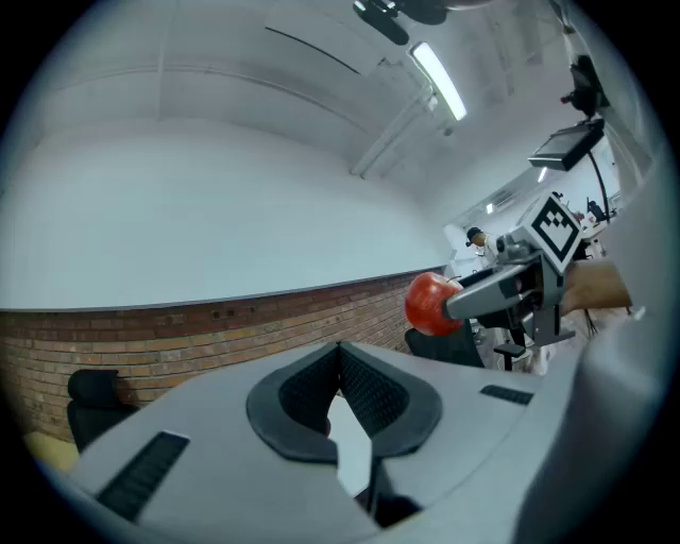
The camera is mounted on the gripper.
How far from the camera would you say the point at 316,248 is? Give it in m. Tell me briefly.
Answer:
1.04 m from the camera.
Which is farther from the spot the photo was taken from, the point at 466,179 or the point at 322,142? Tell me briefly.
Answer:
I'd go with the point at 466,179.
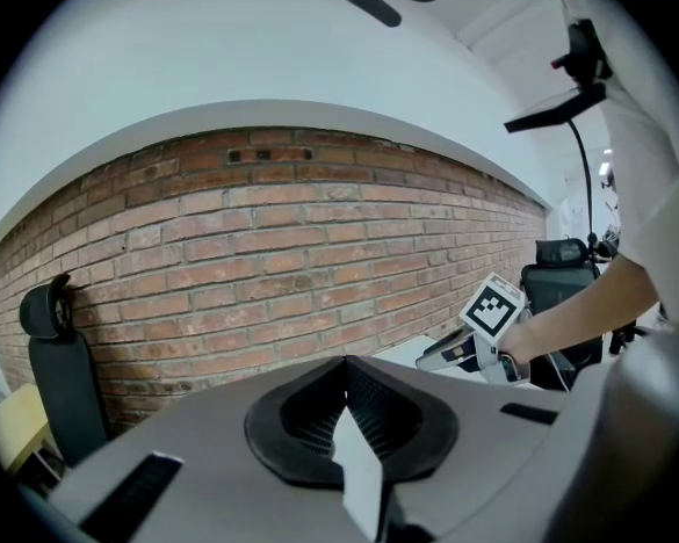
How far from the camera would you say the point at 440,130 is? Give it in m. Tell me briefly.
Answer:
0.43 m from the camera.
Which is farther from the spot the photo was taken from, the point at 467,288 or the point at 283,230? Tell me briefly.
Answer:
I'd go with the point at 467,288.
